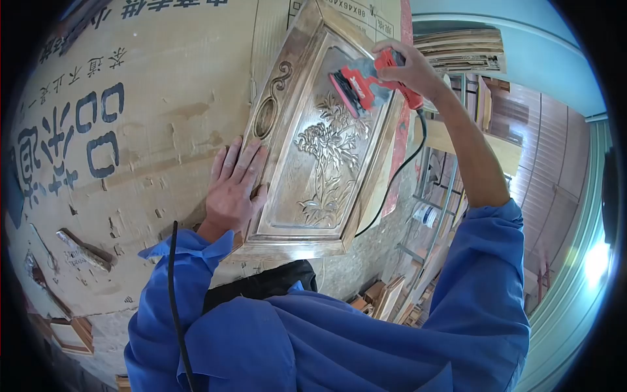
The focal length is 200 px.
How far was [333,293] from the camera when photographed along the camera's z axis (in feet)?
7.741

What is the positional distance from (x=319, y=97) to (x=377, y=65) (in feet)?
0.435

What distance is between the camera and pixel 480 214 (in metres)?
0.217

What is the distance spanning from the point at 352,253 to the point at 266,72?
2103mm

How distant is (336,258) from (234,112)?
1.896 meters

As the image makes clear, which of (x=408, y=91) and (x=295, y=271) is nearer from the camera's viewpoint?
(x=408, y=91)

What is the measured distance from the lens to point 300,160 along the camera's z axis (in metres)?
0.393

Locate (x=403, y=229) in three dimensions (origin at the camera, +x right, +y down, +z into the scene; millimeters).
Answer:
(1353, 468, 2784)

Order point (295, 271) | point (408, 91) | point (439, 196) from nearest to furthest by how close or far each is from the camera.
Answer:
point (408, 91)
point (295, 271)
point (439, 196)

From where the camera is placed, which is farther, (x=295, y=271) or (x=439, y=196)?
(x=439, y=196)

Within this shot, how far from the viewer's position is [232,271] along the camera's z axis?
0.414m

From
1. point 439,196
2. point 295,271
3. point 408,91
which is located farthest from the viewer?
point 439,196

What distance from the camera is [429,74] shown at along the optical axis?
0.232 m

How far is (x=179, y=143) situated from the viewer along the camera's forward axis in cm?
25.8

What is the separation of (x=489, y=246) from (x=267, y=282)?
474 mm

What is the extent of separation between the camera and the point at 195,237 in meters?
0.257

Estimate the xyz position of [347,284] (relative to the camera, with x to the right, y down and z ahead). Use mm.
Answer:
(451, 1135, 2457)

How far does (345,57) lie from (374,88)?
12.0 centimetres

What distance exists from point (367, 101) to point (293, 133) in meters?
0.151

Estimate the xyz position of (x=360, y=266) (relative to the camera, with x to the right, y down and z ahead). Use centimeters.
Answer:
(62.2, 89.3, 246.6)

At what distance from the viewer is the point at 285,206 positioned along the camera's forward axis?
1.369 feet

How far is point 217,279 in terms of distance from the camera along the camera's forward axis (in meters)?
0.394
